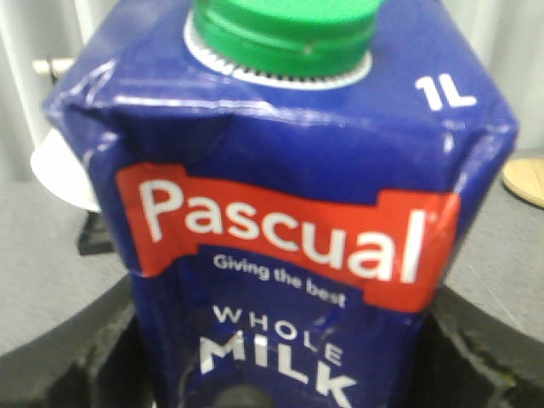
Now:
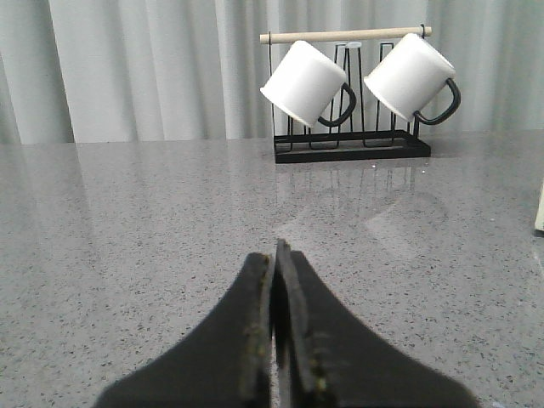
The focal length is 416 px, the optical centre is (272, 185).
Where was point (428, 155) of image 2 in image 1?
hidden
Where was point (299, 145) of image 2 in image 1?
hidden
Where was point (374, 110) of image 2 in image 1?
hidden
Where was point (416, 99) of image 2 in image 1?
hidden
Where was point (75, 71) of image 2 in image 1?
out of view
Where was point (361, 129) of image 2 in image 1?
hidden
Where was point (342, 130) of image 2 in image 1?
hidden
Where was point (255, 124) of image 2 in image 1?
hidden
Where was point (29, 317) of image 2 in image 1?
out of view
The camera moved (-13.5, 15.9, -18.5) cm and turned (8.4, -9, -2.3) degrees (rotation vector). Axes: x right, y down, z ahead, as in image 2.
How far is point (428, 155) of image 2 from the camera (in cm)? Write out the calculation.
In image 1: hidden, so can't triangulate
Depth by eye ≈ 61.0 cm
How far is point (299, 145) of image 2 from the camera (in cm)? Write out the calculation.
In image 1: hidden, so can't triangulate
Depth by eye ≈ 70.7 cm
